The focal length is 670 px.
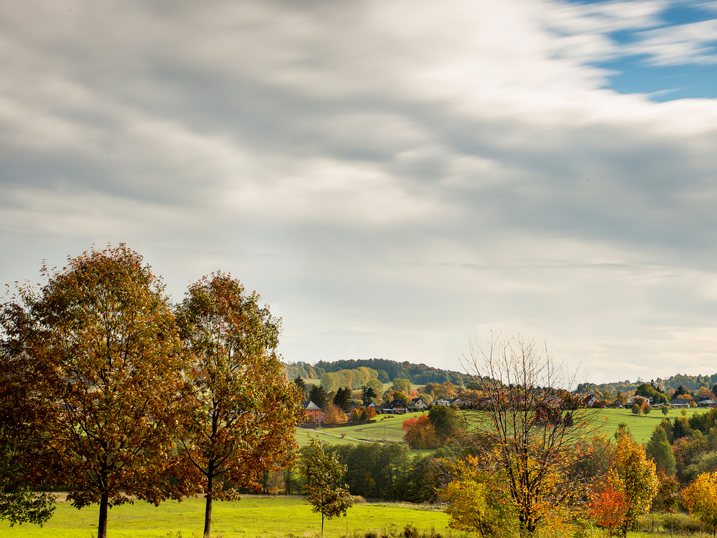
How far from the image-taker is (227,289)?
35258mm

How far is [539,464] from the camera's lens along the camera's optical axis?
30.6m

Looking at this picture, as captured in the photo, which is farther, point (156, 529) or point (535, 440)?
point (156, 529)

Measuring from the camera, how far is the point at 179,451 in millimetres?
34377

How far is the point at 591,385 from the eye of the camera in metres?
35.4

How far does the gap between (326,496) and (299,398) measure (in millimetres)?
22232

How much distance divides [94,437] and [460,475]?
56.2 feet

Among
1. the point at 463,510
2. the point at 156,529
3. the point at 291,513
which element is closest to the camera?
the point at 463,510

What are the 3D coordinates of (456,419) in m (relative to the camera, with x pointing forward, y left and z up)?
(35.30, -5.22, -8.01)

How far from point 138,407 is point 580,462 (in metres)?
22.2

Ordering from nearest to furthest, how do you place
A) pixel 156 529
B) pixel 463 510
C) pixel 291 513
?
pixel 463 510 → pixel 156 529 → pixel 291 513

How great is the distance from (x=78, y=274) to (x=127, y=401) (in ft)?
20.9

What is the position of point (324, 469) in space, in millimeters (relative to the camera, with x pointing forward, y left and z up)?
(55158, 2594, -16190)

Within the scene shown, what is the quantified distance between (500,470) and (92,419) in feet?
60.1

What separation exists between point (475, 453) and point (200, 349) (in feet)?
57.5

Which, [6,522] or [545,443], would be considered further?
[6,522]

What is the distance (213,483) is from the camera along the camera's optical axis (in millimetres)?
34119

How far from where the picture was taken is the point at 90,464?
3131 centimetres

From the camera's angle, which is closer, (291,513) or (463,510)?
(463,510)

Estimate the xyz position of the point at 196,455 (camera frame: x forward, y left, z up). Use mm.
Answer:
(33873, 7653, -9022)

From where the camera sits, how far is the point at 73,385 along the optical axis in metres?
31.0

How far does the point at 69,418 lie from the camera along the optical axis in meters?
31.0

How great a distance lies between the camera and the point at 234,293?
35240mm
